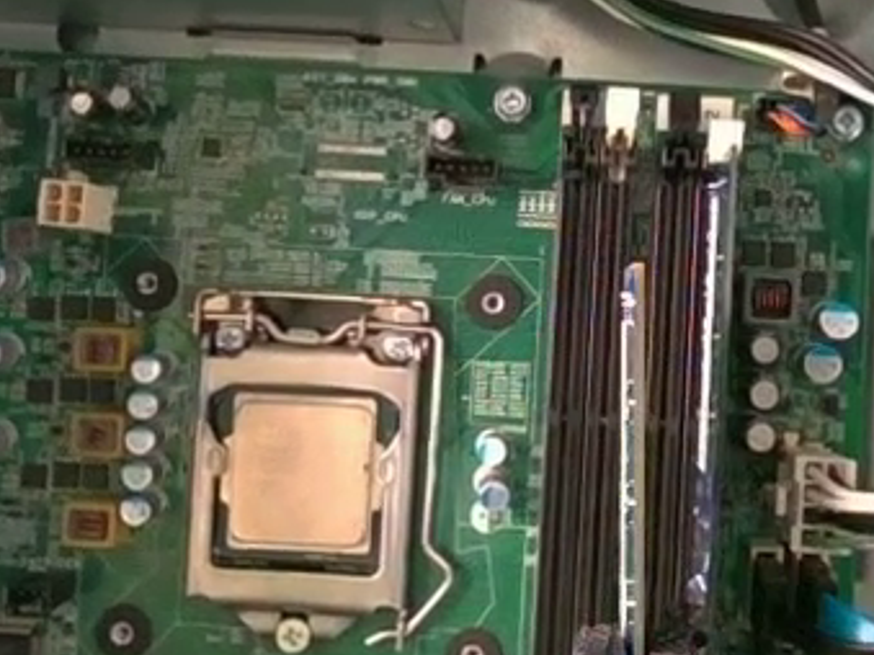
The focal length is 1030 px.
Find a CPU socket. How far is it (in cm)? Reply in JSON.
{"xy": [315, 382], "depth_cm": 21.6}
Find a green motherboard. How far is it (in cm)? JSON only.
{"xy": [19, 653], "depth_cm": 21.6}
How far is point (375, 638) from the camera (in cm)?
21.4
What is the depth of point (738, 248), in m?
0.221
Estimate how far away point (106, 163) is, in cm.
22.2
